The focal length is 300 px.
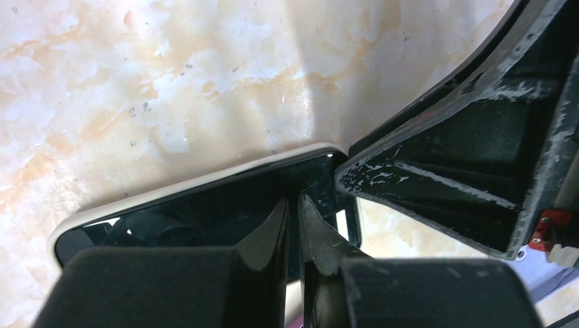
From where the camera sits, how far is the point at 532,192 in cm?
9.8

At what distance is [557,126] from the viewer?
8.4 centimetres

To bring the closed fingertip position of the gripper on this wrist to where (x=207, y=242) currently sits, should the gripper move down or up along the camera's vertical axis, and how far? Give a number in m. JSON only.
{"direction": "down", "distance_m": 0.020}

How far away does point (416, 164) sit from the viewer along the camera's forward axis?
4.87 inches

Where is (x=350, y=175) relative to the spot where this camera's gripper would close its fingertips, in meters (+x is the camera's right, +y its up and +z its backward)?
(0.027, 0.014, 0.005)

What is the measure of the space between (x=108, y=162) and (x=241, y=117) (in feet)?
0.224

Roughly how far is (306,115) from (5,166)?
0.471 feet

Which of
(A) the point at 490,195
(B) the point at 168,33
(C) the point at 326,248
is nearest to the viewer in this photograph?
(C) the point at 326,248

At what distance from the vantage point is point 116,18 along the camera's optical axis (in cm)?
13.2

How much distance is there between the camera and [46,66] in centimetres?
12.9

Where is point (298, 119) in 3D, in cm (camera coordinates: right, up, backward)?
(0.2, 2.4, -16.2)

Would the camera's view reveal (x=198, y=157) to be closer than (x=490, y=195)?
No

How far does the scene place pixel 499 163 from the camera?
4.18 inches

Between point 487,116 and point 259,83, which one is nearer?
point 487,116

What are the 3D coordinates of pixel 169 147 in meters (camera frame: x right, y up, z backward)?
(-0.063, 0.008, -0.149)

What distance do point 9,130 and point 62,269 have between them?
143 millimetres

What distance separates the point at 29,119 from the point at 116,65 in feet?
0.149

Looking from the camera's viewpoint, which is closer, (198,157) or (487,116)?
(487,116)

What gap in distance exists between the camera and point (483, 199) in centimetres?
11.2

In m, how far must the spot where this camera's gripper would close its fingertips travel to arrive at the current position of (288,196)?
0.007

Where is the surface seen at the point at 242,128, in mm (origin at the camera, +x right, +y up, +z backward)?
(-28, 19, -156)

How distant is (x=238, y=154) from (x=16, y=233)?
111 millimetres

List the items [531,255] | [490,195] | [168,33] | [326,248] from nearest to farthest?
[326,248]
[490,195]
[168,33]
[531,255]

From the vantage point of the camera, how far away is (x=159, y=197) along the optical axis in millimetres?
142

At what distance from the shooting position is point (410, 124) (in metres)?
0.120

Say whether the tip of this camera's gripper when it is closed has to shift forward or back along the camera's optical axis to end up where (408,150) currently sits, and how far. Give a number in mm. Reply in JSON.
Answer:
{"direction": "back", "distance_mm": 26}

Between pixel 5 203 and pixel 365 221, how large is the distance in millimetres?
187
